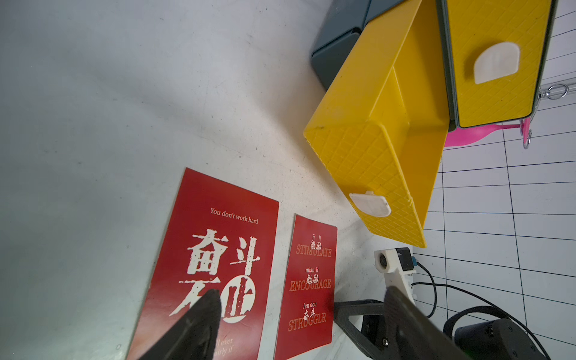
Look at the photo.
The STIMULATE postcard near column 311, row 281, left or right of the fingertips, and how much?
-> 1.8 cm right
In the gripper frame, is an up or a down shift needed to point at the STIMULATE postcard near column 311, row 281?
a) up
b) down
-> b) down
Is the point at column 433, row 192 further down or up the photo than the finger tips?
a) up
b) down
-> a) up
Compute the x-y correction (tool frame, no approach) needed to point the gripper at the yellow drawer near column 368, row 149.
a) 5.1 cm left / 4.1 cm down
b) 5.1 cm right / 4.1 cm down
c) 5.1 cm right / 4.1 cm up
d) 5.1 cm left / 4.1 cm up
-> c) 5.1 cm right / 4.1 cm up
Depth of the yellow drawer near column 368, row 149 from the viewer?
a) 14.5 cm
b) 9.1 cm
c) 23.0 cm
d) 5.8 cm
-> a) 14.5 cm
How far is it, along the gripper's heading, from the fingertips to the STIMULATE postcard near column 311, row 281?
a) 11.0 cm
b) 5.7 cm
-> a) 11.0 cm
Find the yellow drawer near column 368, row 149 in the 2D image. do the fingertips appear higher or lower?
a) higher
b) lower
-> b) lower
